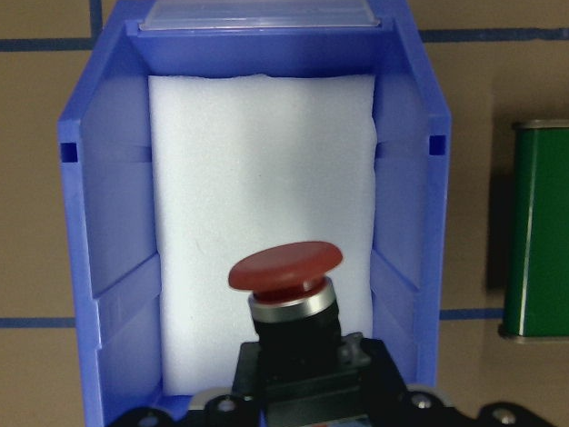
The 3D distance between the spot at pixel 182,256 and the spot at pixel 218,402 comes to 9 in.
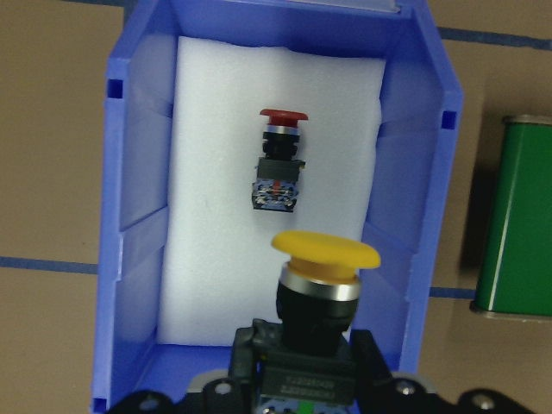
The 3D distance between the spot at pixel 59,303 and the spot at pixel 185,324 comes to 5 in.
